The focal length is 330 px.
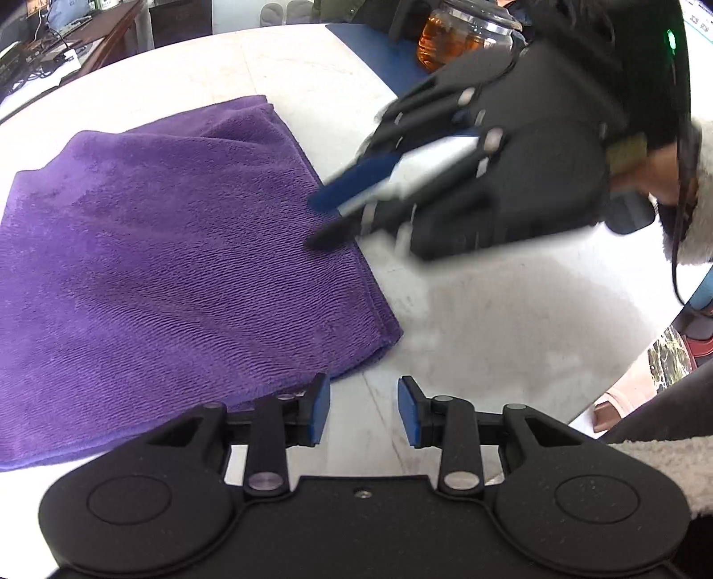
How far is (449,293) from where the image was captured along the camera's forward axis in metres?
0.18

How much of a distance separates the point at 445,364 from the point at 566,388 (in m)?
0.08

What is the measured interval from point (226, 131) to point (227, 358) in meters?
0.17

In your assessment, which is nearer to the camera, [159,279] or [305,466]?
[305,466]

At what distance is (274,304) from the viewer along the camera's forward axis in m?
0.15

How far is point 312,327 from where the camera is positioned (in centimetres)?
15.3

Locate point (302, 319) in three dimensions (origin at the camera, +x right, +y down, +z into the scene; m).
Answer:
(-0.029, 0.006, 0.154)

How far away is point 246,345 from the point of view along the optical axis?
0.14m

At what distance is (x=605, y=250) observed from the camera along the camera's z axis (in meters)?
0.23

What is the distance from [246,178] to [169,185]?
0.172 feet

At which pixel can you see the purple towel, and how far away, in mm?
(178, 249), 157 mm

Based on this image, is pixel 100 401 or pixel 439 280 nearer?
pixel 100 401

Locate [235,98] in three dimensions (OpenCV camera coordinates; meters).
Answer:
(-0.116, -0.187, 0.240)

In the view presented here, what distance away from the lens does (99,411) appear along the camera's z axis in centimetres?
11.3

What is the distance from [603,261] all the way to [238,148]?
296mm

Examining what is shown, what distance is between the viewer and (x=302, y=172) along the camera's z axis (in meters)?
0.20

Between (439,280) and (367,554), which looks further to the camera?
(439,280)

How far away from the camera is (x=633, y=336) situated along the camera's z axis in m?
0.19
